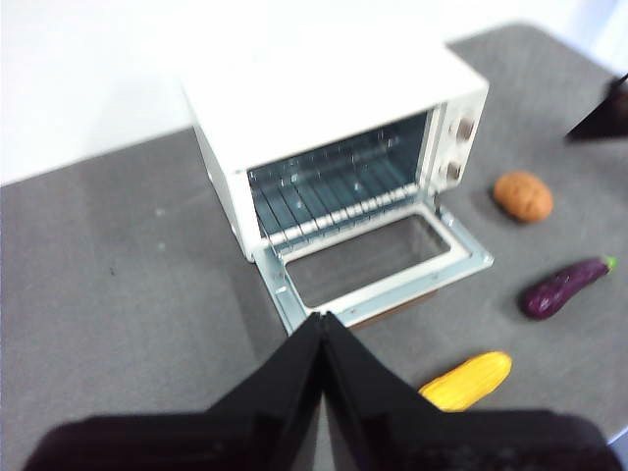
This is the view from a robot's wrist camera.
Do you know how wide the potato near (520, 191) is, in centimeters? Reply in plain English.
Answer: 9.0 cm, roughly.
Kindly provide the distance between the potato near (520, 191) and the long yellow corn cob near (454, 392). Answer in centimeters. Reply in plain English.
Answer: Straight line: 32.6 cm.
What's the range from the camera to the long yellow corn cob near (454, 392), in centimeters? Reply in plain English.
Answer: I'd say 49.6 cm.
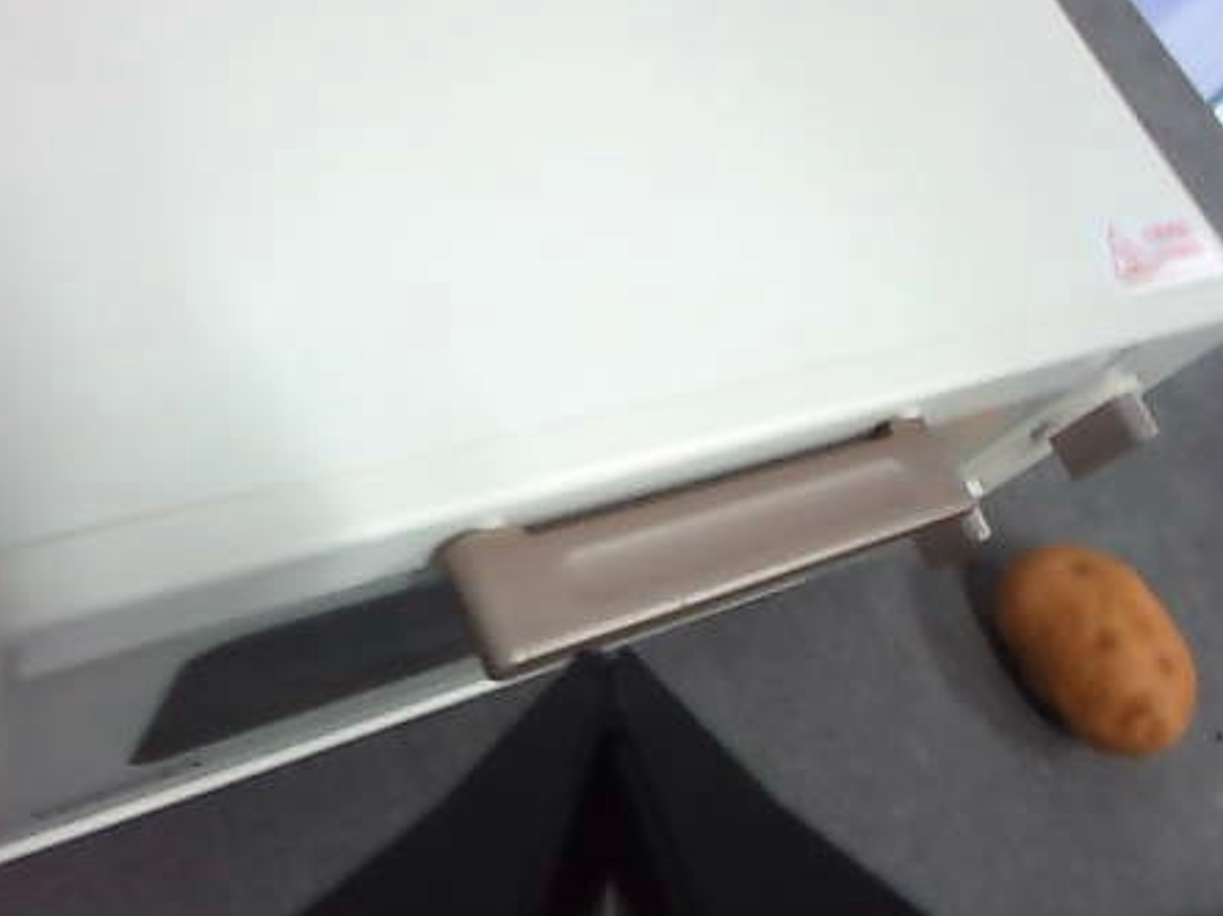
What's the range from the camera to the potato near (1097, 646), in centimeters? Reply in plain English.
Answer: I'd say 50.0 cm.
